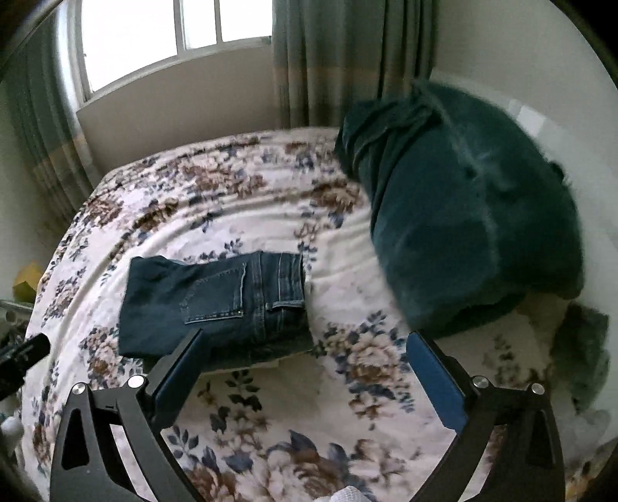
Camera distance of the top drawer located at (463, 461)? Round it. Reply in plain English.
I can't find the top drawer in this picture.
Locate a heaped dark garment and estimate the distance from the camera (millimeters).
(463, 208), 327 mm
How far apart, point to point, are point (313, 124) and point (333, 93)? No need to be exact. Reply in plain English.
roughly 229 mm
